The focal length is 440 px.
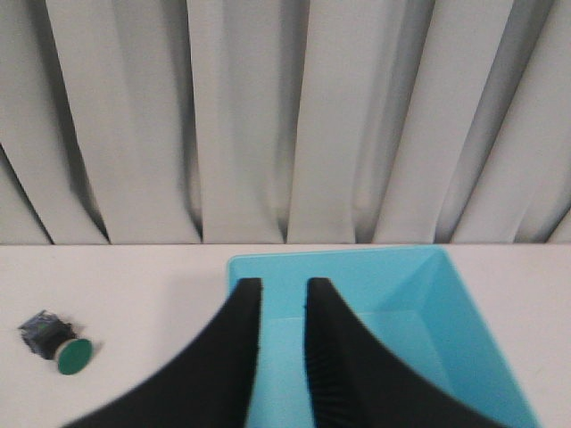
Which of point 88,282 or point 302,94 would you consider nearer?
point 302,94

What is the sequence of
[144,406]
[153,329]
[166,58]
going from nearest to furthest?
[144,406]
[166,58]
[153,329]

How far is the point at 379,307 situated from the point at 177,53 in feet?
1.187

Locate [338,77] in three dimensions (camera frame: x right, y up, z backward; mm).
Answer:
(56, 127, -442)

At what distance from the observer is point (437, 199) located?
22.08 inches

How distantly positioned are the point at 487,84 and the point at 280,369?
38.0 cm

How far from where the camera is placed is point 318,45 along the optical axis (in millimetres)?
423

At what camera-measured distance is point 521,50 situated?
0.464 m

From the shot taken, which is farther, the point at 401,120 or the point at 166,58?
the point at 401,120

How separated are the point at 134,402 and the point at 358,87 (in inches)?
16.75

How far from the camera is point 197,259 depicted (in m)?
0.597

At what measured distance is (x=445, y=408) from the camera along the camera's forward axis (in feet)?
0.200

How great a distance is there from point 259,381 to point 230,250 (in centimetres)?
20.0

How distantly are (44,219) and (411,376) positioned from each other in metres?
0.602

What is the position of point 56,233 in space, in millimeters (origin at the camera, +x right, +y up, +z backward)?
(-304, -40, -595)

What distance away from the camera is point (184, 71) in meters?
0.457

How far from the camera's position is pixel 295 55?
459 mm

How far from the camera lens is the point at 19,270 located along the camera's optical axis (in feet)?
1.885

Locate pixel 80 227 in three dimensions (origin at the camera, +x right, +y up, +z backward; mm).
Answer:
(-267, -32, -585)

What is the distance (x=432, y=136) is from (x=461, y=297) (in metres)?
0.178

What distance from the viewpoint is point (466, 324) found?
1.403 feet

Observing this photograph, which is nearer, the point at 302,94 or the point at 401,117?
the point at 302,94

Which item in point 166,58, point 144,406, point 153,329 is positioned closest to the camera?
point 144,406
